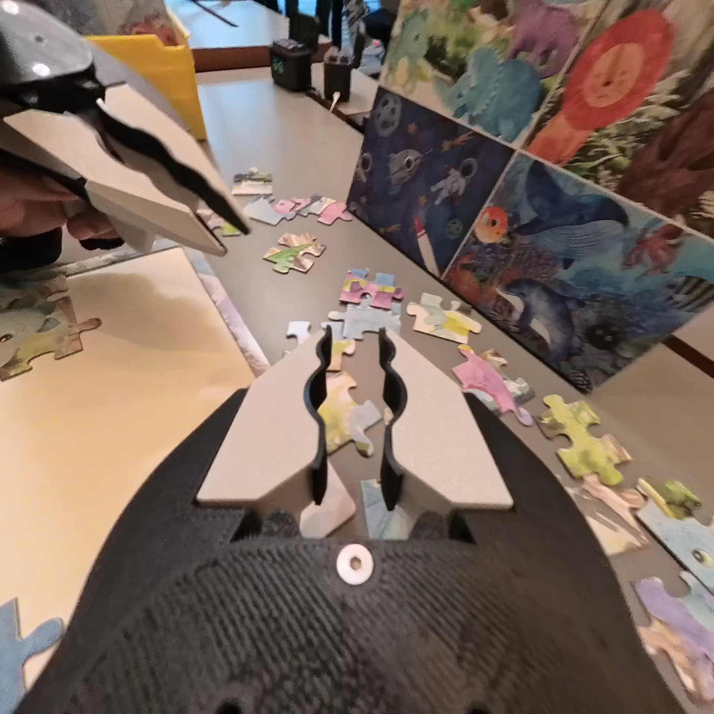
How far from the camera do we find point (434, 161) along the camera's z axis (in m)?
0.26

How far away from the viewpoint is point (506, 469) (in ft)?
0.23

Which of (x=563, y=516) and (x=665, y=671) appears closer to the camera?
(x=563, y=516)

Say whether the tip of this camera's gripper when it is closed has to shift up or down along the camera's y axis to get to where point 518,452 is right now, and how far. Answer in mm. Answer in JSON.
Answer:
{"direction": "down", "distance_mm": 38}

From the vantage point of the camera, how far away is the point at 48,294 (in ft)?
0.80

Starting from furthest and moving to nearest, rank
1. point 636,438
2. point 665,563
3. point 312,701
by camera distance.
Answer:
point 636,438 → point 665,563 → point 312,701

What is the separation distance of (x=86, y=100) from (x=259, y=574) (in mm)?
248

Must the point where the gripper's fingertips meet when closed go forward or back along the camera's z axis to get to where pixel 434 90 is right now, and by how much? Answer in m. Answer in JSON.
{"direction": "forward", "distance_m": 0.088}

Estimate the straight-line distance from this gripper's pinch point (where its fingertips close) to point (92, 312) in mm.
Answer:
225

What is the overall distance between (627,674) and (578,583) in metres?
0.01

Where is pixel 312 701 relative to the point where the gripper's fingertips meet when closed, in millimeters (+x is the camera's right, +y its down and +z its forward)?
(-6, 57, -115)

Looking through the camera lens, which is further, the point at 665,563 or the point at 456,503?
the point at 665,563

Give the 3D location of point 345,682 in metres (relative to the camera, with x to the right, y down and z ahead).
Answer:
(-0.002, 0.042, 0.038)

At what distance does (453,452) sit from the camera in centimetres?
7.4

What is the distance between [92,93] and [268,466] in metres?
0.23

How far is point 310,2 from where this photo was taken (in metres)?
4.05

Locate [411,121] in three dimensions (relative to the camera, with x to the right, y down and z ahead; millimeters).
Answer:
(47, -206, 261)

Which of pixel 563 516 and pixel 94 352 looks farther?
pixel 94 352

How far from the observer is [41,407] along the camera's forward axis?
19.1 cm

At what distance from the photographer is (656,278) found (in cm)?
18.1

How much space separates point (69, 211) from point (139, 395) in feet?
0.43

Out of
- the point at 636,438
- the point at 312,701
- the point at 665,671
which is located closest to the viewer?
the point at 312,701

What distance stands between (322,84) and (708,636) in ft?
2.73

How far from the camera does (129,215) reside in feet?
0.50

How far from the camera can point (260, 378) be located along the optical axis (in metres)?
0.10

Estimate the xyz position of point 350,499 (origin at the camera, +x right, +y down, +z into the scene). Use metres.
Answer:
(-0.004, 0.083, 0.175)

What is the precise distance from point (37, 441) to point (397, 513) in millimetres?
218
